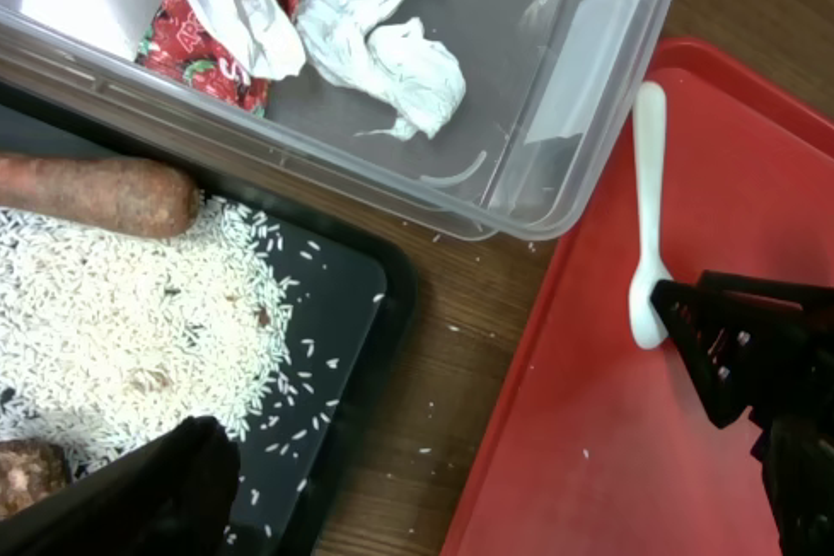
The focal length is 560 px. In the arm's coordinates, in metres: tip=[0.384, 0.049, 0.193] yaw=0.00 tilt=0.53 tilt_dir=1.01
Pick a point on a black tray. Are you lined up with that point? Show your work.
Black tray: pixel (353, 294)
Where the gripper would land: (384, 309)
Gap right in the picture ≈ -0.016 m
Gap up in the picture ≈ 0.009 m
Picture right, in the arm's axes = (cos(yaw), sin(yaw)) = (cos(0.00), sin(0.00)) = (1.000, 0.000)
Picture up, in the arm's axes = (-sin(yaw), cos(yaw)) = (0.000, 1.000)
Move = gap right * picture right + gap up * picture up = -0.016 * (1.000, 0.000) + 0.009 * (0.000, 1.000) = (-0.016, 0.009) m
Goal = tip + move = (0.384, 0.049) + (-0.016, 0.009) = (0.368, 0.058) m
Distance to move = sqrt((-0.016)^2 + 0.009^2) = 0.018 m
Lined up (within 0.02 m)? 0.018 < 0.02, so yes
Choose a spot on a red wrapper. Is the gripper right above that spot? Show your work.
Red wrapper: pixel (183, 53)
Where the gripper would land: (384, 309)
Gap right in the picture ≈ -0.091 m
Gap up in the picture ≈ 0.118 m
Picture right, in the arm's axes = (cos(yaw), sin(yaw)) = (cos(0.00), sin(0.00)) = (1.000, 0.000)
Picture up, in the arm's axes = (-sin(yaw), cos(yaw)) = (0.000, 1.000)
Move = gap right * picture right + gap up * picture up = -0.091 * (1.000, 0.000) + 0.118 * (0.000, 1.000) = (-0.091, 0.118) m
Goal = tip + move = (0.384, 0.049) + (-0.091, 0.118) = (0.293, 0.167) m
Distance to move = sqrt((-0.091)^2 + 0.118^2) = 0.149 m
Lined up (within 0.02 m)? 0.149 >= 0.02, so no
